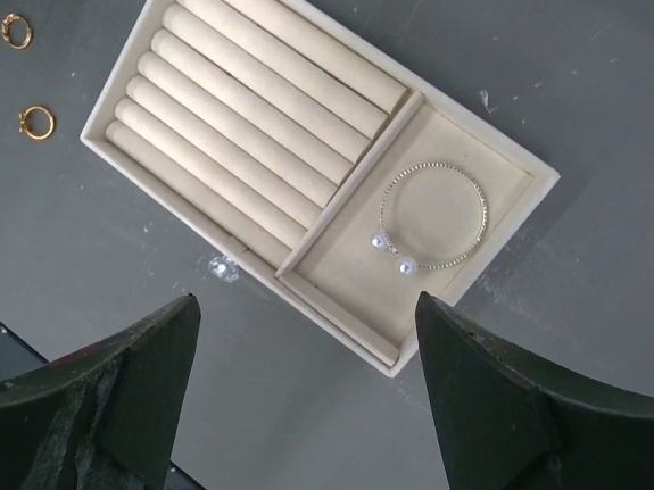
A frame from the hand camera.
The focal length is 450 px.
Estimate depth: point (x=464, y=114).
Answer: roughly 21.2 cm
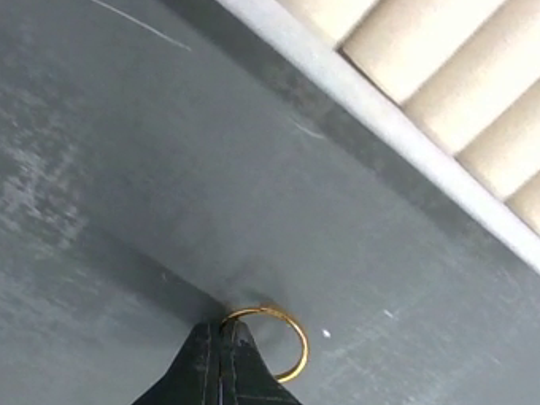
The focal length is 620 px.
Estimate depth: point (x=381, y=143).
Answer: roughly 13.1 cm
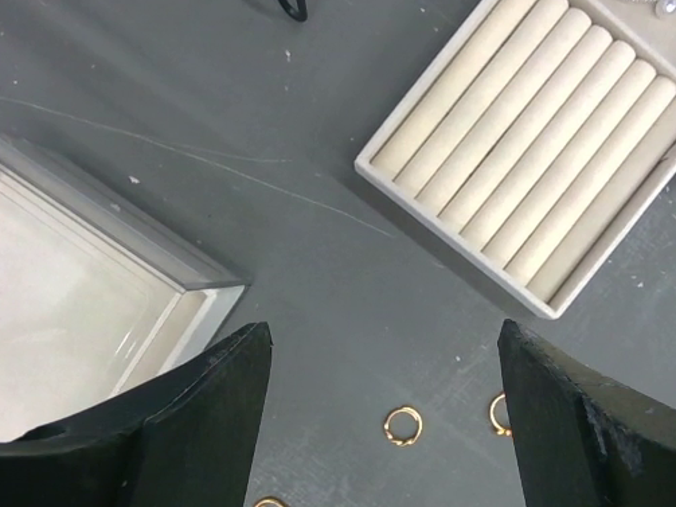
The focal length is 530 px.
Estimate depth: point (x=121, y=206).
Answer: roughly 27.4 cm
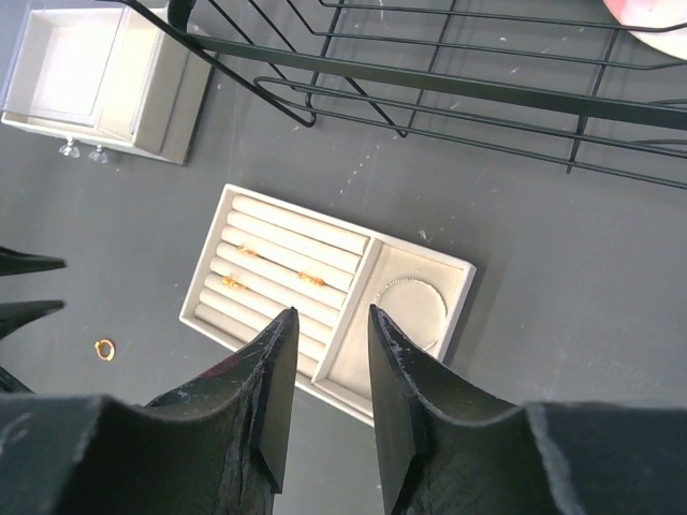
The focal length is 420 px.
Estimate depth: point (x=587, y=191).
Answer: roughly 28.9 cm
